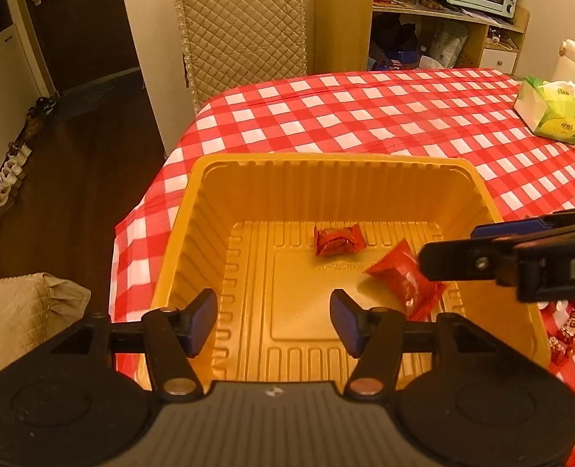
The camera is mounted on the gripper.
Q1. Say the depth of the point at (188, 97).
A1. 1.212 meters

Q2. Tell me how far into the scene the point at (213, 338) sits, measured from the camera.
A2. 0.234 meters

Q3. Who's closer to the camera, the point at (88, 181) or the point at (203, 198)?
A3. the point at (203, 198)

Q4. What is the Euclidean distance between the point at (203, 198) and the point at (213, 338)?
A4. 0.116 meters

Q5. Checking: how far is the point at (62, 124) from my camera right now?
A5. 1.853 meters

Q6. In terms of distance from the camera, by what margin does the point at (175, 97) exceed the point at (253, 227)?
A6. 0.883 meters

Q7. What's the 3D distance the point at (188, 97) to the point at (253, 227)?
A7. 1.135 meters

